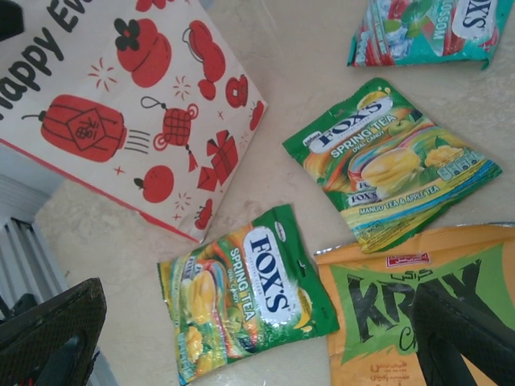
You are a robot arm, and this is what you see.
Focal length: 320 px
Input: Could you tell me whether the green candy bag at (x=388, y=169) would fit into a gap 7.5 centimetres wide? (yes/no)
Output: no
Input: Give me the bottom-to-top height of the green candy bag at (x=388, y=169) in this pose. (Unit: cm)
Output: 2.9
